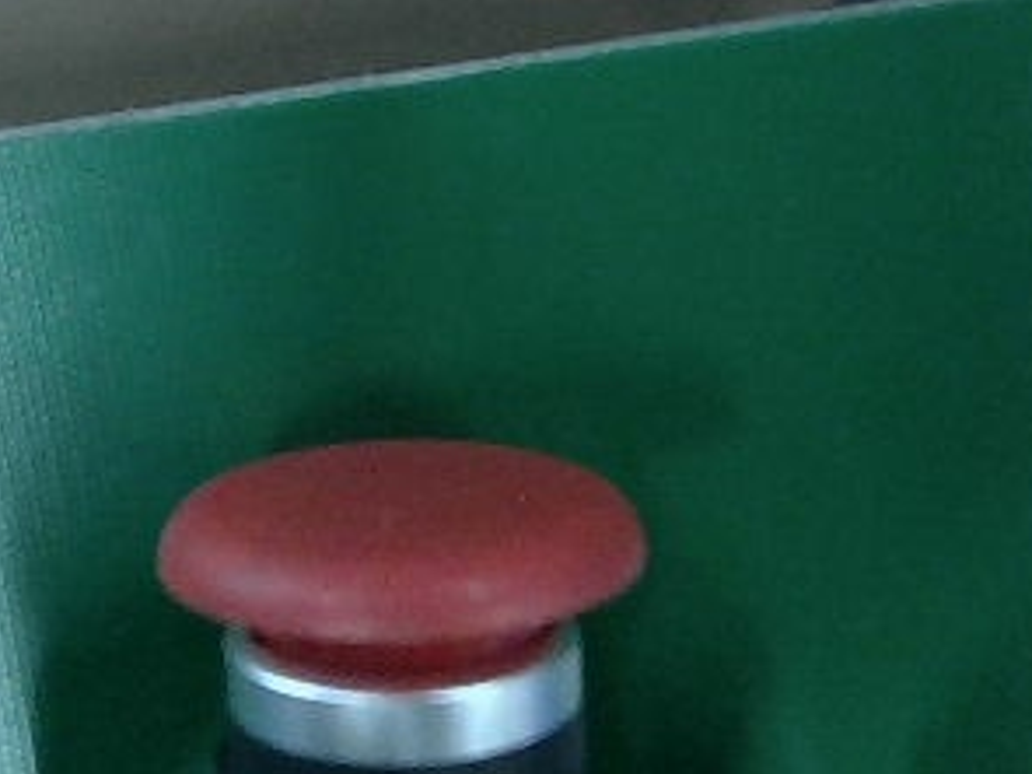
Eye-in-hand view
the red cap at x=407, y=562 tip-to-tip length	0.042 m
